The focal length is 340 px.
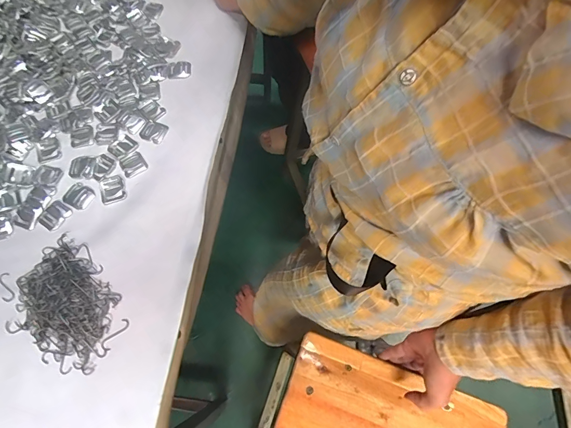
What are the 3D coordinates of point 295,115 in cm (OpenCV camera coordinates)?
(2.9, -31.2, 109.2)

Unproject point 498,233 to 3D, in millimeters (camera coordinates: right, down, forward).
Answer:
(115, 11, 195)

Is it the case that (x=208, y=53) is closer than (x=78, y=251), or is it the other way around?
(x=78, y=251)

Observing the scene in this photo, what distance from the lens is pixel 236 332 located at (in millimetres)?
1108

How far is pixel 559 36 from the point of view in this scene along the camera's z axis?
14.6 centimetres

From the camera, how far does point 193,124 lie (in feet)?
1.55

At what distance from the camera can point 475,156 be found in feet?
0.62

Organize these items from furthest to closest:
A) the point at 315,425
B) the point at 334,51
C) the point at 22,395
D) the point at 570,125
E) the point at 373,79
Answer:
the point at 315,425 → the point at 22,395 → the point at 334,51 → the point at 373,79 → the point at 570,125

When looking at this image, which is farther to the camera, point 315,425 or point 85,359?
point 315,425

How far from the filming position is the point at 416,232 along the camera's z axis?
225 millimetres

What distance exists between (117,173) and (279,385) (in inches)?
29.02

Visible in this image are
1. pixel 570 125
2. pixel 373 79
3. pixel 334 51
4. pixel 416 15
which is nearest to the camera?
pixel 570 125

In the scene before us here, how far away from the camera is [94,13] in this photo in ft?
1.78

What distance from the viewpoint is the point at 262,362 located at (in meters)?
1.09

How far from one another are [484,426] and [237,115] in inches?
22.59

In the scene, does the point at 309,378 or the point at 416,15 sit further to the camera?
the point at 309,378

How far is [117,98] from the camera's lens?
0.48 meters

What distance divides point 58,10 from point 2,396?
0.56 meters

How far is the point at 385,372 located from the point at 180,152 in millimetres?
432

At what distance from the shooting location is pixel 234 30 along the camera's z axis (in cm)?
54.4

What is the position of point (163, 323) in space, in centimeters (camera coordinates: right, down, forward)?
(-13.3, 11.9, 36.5)

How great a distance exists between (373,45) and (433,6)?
0.126 feet

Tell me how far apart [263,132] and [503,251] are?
1210 mm
